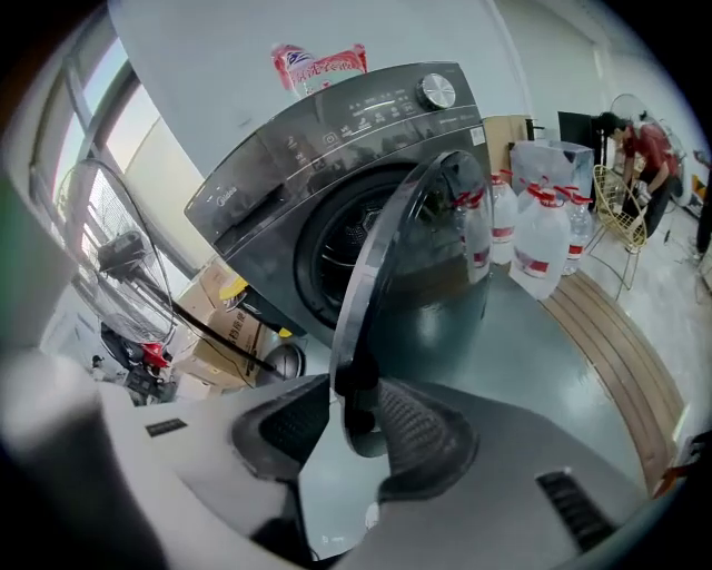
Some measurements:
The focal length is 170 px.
Using depth, how far is the point at column 276, row 194 from the point at column 313, row 261? 14.2 centimeters
Using depth, how far is the point at column 302, row 369 from the point at column 326, row 440? 42.6 centimeters
Using depth, how far is the point at column 254, row 372 from the point at column 408, row 160? 136.7 centimeters
How far off is the point at column 299, row 334 from whoever took this picture? 109.0 centimeters
Between the point at column 254, row 372 and the point at column 313, row 261, which is at greater depth? the point at column 254, row 372
Compute the depth of the point at column 326, row 440 in camera coordinates. 59.8 centimeters
For this image, determine the depth of the point at column 302, row 369. 92.3 centimeters
At what distance from the camera does the point at column 276, row 194 appear? 23.1 centimeters
